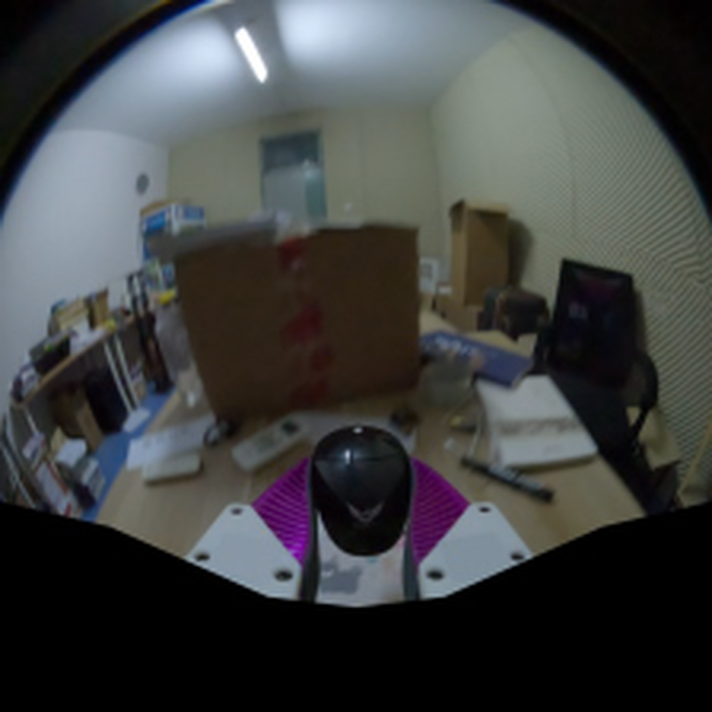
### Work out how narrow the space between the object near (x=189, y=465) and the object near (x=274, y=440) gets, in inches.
about 2 in

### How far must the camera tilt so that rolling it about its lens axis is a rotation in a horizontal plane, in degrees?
about 65 degrees

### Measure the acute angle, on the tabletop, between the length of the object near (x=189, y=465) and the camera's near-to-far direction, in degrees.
about 68 degrees

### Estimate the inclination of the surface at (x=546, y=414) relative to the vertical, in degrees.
about 88 degrees

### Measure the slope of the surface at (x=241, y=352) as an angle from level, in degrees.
about 90 degrees

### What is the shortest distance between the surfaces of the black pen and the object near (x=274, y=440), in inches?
about 9 in

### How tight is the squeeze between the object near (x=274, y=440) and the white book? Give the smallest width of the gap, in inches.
about 11 in

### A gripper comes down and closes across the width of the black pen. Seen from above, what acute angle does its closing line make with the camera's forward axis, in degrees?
about 47 degrees

